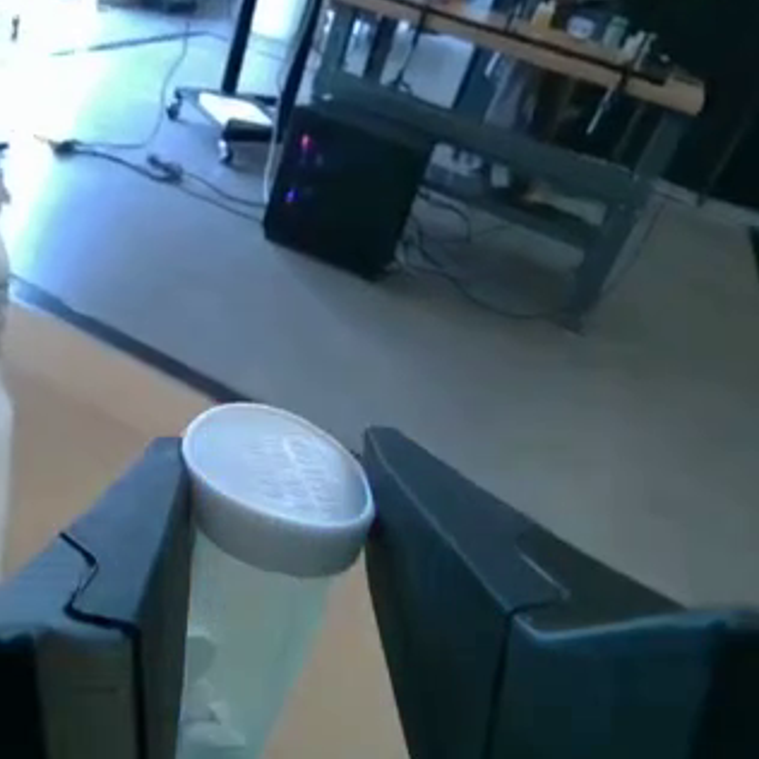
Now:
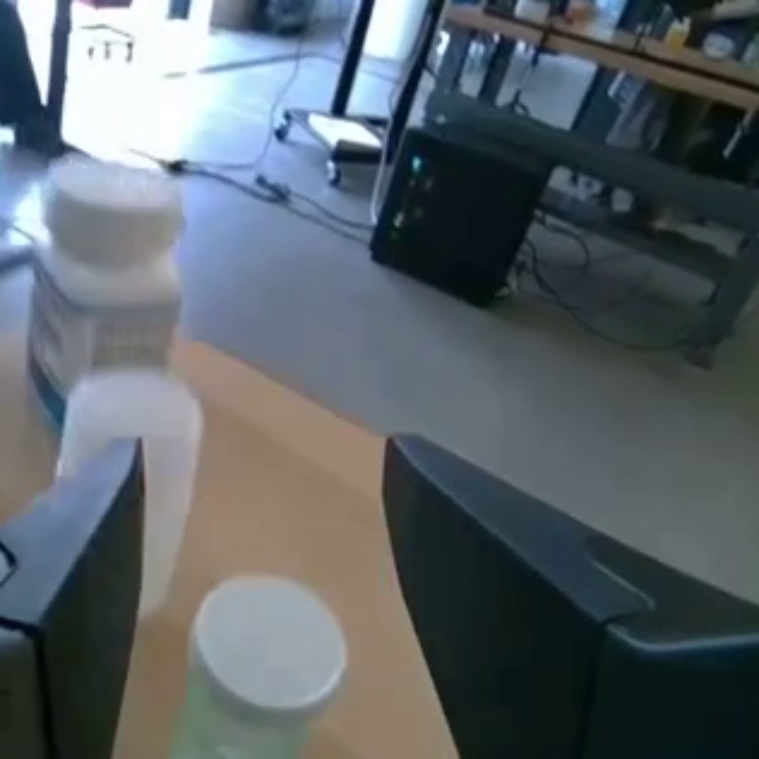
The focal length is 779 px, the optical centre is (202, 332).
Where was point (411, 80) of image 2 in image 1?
[299, 58]
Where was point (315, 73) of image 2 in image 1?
[205, 51]
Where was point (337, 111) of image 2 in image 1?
[228, 90]
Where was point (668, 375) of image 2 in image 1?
[544, 340]
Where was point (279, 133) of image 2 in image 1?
[171, 112]
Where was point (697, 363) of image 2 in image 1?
[571, 329]
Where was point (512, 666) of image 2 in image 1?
on the gripper
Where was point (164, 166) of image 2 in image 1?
[53, 147]
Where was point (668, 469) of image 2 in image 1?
[545, 429]
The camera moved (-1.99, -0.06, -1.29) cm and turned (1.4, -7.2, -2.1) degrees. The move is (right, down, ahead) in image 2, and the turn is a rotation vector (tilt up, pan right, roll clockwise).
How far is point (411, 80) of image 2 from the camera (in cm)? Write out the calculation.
Match in image 1: (299, 58)
Lens distortion: small
Without the rotation = (299, 58) rotated by (-1.4, 7.2, 2.1) degrees = (409, 78)
Shift in x = 409 - 411 = -2 px, too small to triangulate
Depth: about 321.0 cm
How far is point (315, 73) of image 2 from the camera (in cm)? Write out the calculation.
Match in image 1: (205, 51)
Lens distortion: small
Without the rotation = (205, 51) rotated by (-1.4, 7.2, 2.1) degrees = (313, 72)
Shift in x = 313 - 315 = -2 px, too small to triangulate
Depth: about 477.0 cm
